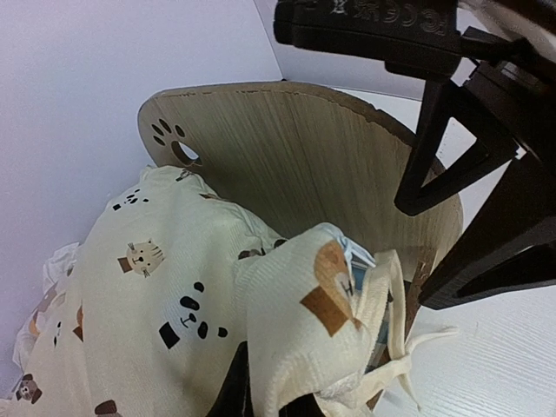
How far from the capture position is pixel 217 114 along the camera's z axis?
233 mm

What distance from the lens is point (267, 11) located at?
0.626m

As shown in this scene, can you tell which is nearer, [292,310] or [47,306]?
[292,310]

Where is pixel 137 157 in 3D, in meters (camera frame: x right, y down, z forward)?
(-0.265, -0.093, 0.552)

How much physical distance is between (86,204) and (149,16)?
386 mm

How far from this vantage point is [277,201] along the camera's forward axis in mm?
288

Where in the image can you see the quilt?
(174, 287)

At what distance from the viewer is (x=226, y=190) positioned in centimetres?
33.4

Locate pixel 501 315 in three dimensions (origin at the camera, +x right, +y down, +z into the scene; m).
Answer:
(0.265, 0.128, 0.249)

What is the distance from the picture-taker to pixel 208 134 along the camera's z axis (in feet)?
0.870

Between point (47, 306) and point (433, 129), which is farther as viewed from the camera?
point (47, 306)

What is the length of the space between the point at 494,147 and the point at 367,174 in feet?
0.289

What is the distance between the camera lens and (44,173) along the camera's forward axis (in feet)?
1.377

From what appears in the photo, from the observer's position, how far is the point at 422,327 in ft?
0.931

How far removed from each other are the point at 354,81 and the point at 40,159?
66.9 centimetres

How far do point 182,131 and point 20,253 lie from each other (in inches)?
17.00

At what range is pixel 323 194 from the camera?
9.42 inches

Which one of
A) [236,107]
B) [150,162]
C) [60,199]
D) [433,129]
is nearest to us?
[433,129]
